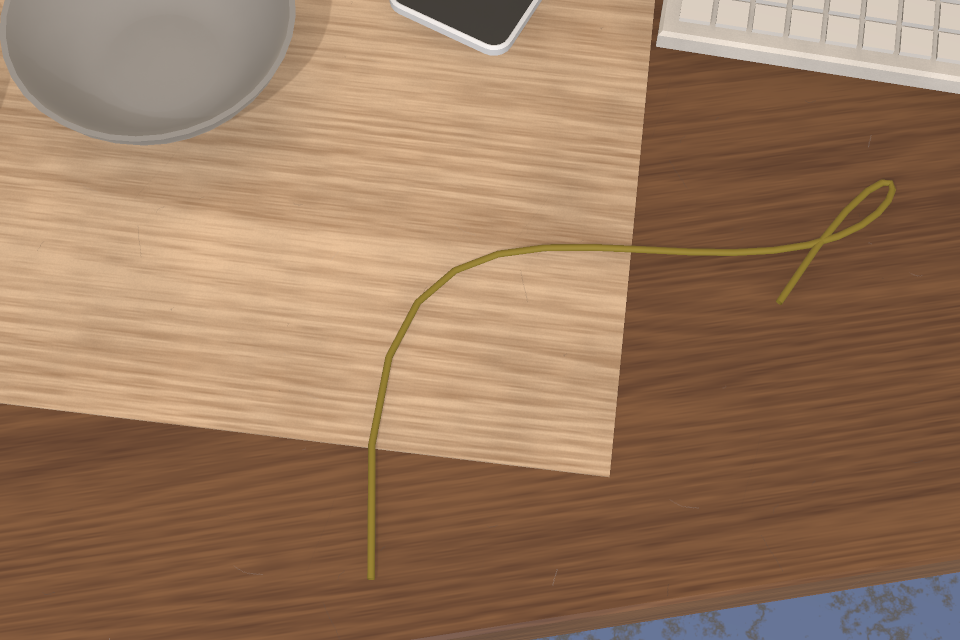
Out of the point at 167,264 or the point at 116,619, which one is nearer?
the point at 116,619

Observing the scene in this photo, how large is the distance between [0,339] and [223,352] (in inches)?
4.21

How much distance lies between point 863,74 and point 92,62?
15.71 inches

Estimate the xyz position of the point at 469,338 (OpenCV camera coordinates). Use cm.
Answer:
(-0.5, 0.9, 73.9)

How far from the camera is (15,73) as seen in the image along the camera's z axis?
2.457 ft

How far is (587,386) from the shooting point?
72.9cm

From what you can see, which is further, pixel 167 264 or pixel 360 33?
pixel 360 33

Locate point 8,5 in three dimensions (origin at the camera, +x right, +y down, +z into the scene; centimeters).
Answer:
(-23.4, -15.6, 76.6)

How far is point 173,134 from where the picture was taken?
73.5cm

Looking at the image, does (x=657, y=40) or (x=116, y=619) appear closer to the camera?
(x=116, y=619)

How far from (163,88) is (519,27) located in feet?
0.614

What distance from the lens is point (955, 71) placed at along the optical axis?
790 mm

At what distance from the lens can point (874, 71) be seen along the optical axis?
2.608ft

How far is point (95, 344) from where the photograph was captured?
73.6 centimetres

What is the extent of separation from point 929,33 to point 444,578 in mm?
377

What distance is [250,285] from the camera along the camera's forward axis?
29.53 inches

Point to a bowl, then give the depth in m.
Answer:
(144, 62), 0.800 m

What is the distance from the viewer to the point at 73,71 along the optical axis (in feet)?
2.596
